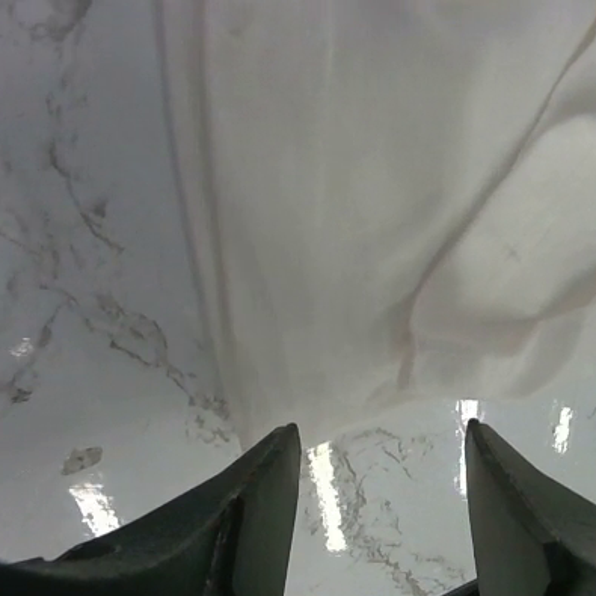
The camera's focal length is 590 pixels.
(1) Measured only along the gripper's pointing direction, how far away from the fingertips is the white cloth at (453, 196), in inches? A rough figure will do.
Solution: 2 in
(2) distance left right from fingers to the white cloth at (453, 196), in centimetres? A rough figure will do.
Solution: Right by 2 cm
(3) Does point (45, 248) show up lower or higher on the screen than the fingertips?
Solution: Higher
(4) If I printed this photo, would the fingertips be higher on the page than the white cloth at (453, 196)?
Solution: No
